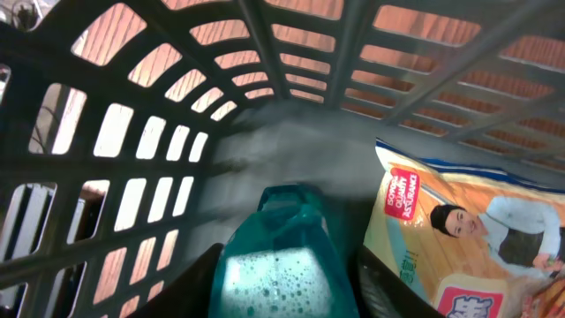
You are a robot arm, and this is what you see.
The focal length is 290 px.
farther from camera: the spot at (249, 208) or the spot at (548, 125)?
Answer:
The spot at (249, 208).
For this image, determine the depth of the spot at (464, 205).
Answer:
154 millimetres.
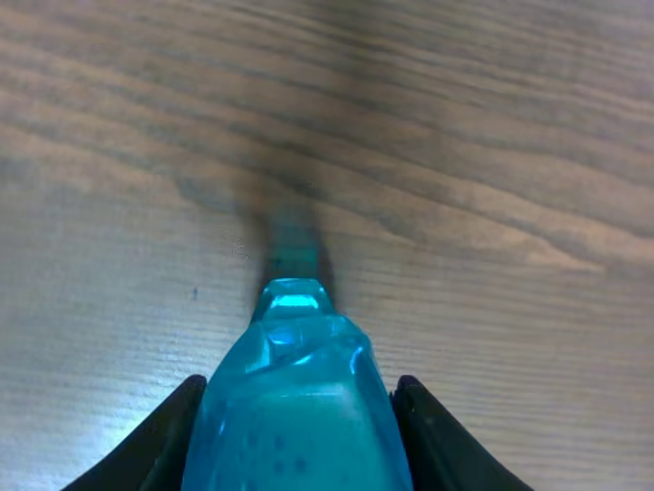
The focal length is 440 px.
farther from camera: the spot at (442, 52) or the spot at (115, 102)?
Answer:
The spot at (442, 52).
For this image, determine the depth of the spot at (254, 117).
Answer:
191 millimetres.
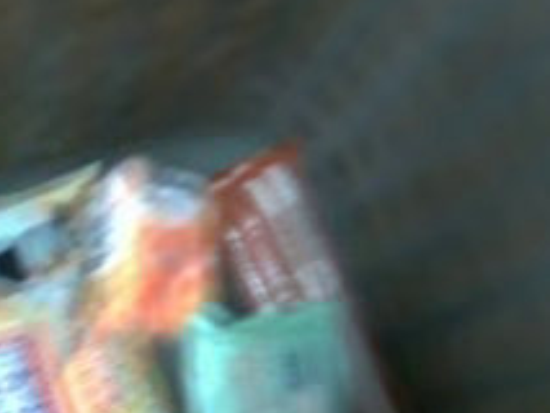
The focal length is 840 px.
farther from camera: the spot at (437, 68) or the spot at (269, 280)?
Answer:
The spot at (269, 280).
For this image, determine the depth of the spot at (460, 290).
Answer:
367 millimetres.
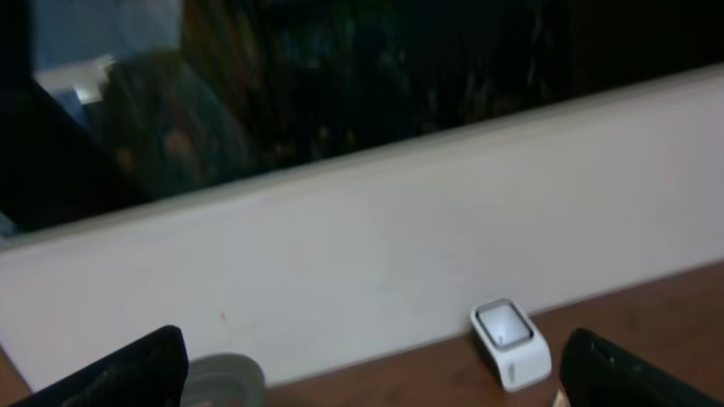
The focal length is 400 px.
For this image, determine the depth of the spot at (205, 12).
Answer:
571 millimetres.
